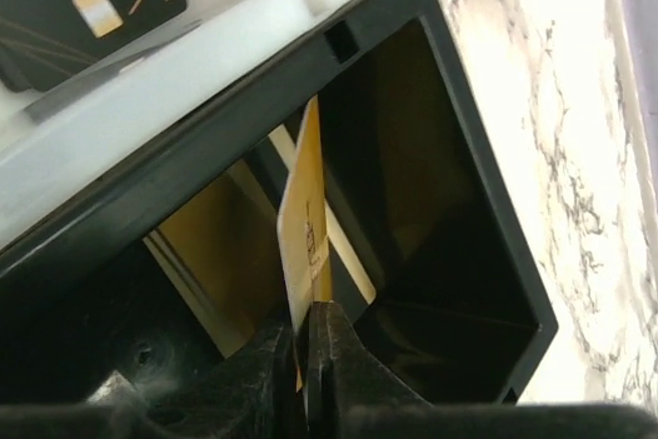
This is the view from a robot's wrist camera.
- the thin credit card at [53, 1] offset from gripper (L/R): Left 6.4 centimeters.
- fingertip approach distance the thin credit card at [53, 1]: 5.6 centimeters.
